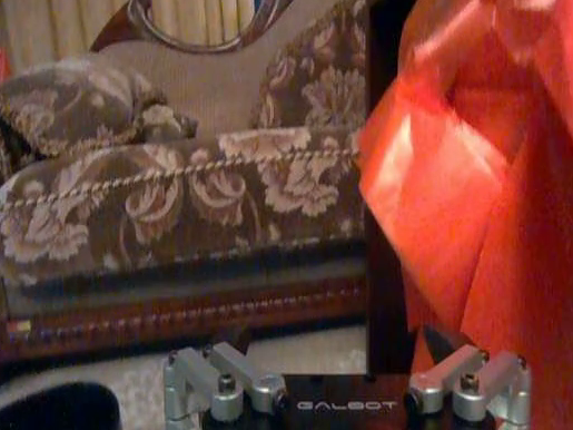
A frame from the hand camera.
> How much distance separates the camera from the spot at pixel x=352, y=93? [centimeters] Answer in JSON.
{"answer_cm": 146.3}
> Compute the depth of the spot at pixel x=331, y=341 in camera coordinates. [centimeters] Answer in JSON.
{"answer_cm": 105.7}
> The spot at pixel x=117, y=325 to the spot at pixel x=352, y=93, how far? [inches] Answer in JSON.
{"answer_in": 41.0}
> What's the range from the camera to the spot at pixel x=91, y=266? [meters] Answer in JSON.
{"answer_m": 0.897}
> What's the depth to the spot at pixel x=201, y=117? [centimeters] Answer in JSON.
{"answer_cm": 163.7}
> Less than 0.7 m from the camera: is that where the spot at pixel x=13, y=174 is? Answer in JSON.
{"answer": false}
